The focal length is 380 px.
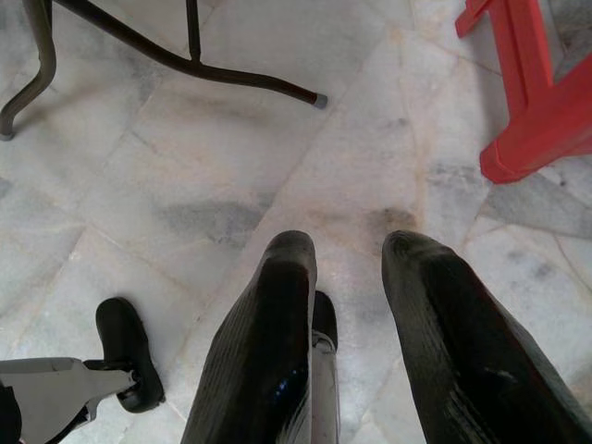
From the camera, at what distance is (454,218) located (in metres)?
0.670

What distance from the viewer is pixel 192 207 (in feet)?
2.278

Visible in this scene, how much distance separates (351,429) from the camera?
618 mm

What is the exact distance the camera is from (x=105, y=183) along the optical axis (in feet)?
2.344

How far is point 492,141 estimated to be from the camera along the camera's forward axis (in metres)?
0.651

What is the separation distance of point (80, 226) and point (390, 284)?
0.746m

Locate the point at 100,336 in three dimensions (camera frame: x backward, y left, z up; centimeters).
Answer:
(-63.2, 33.3, -19.5)

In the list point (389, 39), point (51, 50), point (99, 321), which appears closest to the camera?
point (51, 50)

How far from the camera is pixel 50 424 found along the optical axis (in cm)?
38.2

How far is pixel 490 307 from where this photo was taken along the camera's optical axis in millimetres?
64

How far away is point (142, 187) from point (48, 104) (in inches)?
10.87

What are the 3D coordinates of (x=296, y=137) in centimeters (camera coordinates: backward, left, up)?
(-70.7, 0.0, 15.8)

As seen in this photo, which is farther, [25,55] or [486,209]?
[25,55]

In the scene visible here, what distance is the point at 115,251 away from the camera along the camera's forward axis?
68.9 centimetres

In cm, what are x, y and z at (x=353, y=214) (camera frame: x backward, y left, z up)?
(-67.9, -10.4, 1.2)

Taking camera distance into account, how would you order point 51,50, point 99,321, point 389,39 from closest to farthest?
point 51,50, point 99,321, point 389,39

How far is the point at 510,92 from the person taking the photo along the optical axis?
588 millimetres

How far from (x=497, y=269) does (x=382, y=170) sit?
26.5cm

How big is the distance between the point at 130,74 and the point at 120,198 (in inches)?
10.13

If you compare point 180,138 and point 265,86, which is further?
point 180,138

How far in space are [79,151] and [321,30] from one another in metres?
0.535

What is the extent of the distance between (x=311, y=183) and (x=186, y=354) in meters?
0.375

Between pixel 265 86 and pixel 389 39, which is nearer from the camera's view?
pixel 265 86
